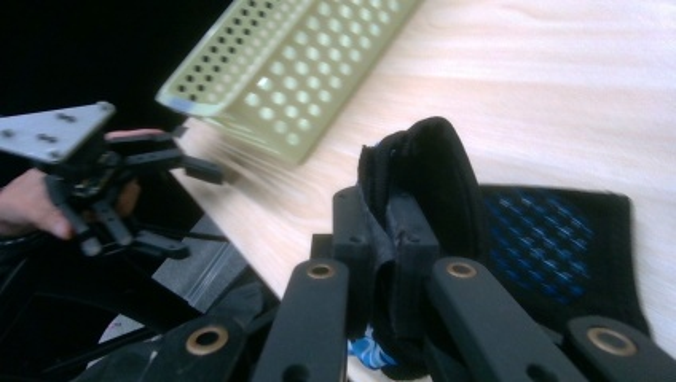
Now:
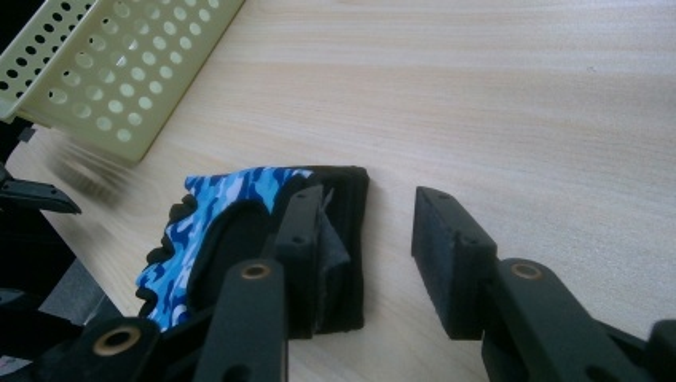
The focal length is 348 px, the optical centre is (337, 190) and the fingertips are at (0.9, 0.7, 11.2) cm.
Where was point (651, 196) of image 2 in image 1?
out of view
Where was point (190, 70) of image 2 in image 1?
[353, 81]
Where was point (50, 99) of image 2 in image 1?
[246, 101]
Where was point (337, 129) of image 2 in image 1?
[552, 152]
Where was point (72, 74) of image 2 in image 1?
[266, 80]
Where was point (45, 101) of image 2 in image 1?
[242, 103]
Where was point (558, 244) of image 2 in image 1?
out of view
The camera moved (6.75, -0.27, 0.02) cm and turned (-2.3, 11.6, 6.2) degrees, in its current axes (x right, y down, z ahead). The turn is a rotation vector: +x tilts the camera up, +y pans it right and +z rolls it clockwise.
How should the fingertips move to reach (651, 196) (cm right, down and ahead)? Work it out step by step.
Same point in image 1: out of view, so can't triangulate
Estimated depth ~ 10.8 cm
Right of the camera ~ 9.9 cm
Down from the camera ~ 0.2 cm
Offset = (right, down, depth) - fingertips = (9.9, 0.2, 10.8) - (0.9, 0.7, 11.2) = (9.0, -0.5, -0.4) cm
Is that point where the fingertips would close? no
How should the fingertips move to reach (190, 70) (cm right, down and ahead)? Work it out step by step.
Same point in image 1: (353, 81)
Lens distortion: small
Without the rotation = (353, 81) rotated by (2.3, -11.6, -6.2) degrees = (269, 66)
Disparity in x = 269 - 190 = 79 px
Pixels from centre = 269 - 337 = -68 px
Depth = (focal length * move right - pixels from centre * move ahead) / disparity = (348 * 6.75 - (-68) * 0.02) / 79 = (2349 - (-1.36)) / 79 = 2350.36 / 79 = 29.8 cm
Right of the camera = (x - centre x) * depth / focal length = (190 - 337) * 29.8 / 348 = -12.6 cm
Down from the camera = (y - centre y) * depth / focal length = (70 - 190) * 29.8 / 348 = -10.3 cm
Offset = (right, down, depth) - fingertips = (-12.6, -10.3, 29.8) - (0.9, 0.7, 11.2) = (-13.5, -11.0, 18.6) cm
Is that point where the fingertips would close? no
